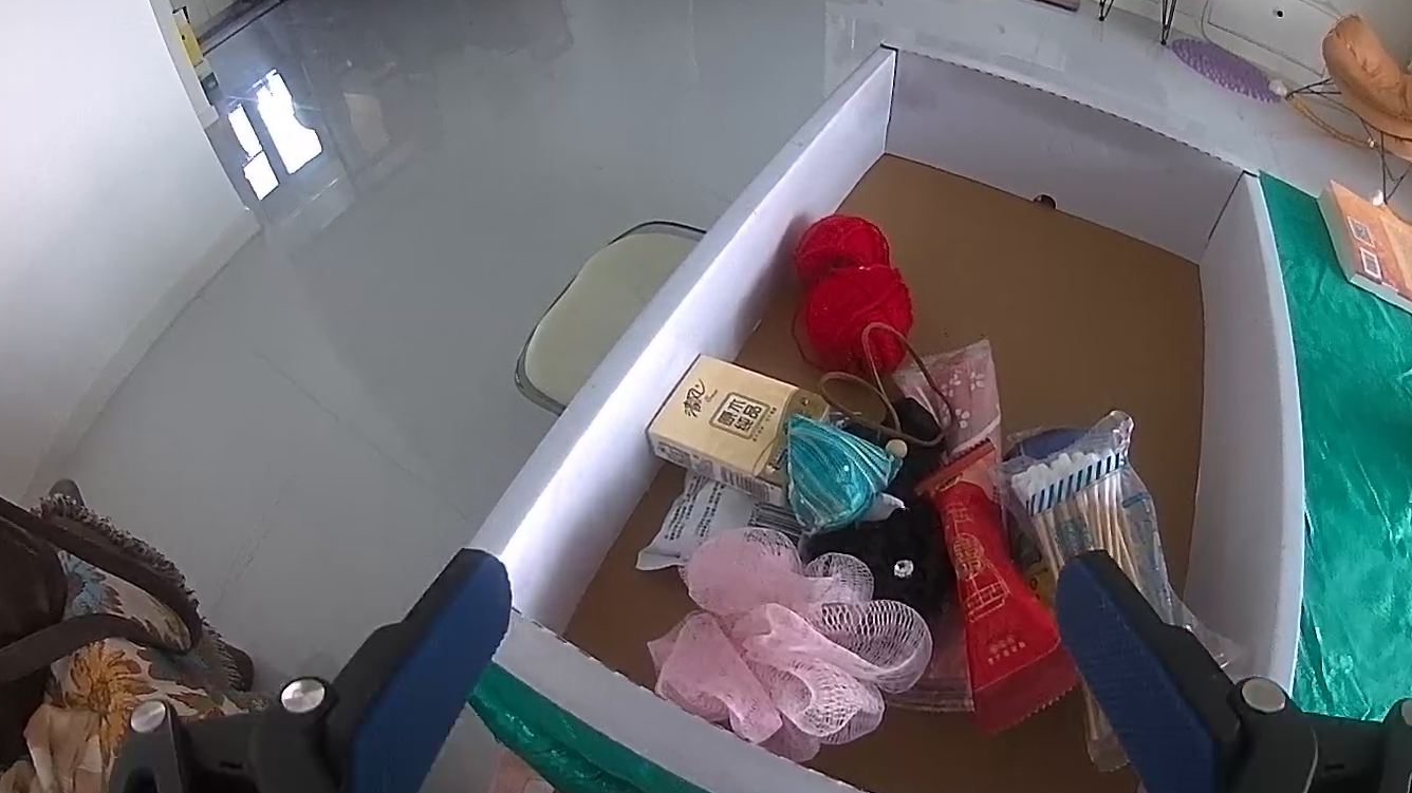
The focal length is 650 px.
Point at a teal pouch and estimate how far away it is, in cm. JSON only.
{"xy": [829, 478], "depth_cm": 29.1}
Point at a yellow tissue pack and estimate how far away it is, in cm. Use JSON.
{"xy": [728, 431], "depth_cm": 32.7}
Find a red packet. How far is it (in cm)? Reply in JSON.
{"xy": [998, 595], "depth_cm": 24.5}
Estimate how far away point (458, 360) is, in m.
1.163
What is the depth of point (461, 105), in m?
1.768
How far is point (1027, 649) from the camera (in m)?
0.220
